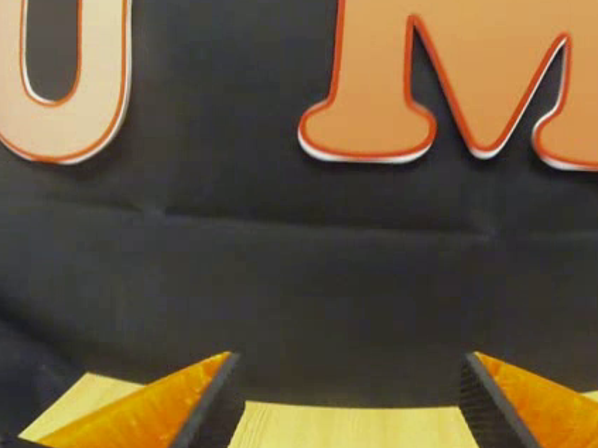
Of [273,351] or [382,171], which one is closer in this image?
[382,171]

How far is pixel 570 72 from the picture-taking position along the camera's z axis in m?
0.342

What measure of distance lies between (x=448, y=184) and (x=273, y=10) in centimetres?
25.0

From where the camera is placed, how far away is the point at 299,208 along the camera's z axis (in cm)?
45.0

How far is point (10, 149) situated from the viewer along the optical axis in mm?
470

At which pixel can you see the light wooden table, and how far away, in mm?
(332, 435), 529 mm

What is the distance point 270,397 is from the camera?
0.579 meters

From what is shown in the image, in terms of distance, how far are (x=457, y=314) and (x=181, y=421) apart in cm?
43.3

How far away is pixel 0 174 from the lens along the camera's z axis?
0.488 metres

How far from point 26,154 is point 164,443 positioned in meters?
0.491

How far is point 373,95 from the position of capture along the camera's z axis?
38.1 centimetres

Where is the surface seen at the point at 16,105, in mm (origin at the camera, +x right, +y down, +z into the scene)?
(-337, -146, 440)

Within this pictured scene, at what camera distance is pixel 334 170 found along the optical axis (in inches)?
16.68

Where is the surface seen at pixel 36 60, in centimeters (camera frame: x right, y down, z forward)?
(-30.3, -19.8, 41.7)

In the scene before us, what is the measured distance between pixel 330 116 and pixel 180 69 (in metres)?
0.154

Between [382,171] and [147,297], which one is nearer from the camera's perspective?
[382,171]

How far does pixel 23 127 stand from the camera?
45.0 cm

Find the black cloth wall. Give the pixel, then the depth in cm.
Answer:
(362,256), 46.8 cm
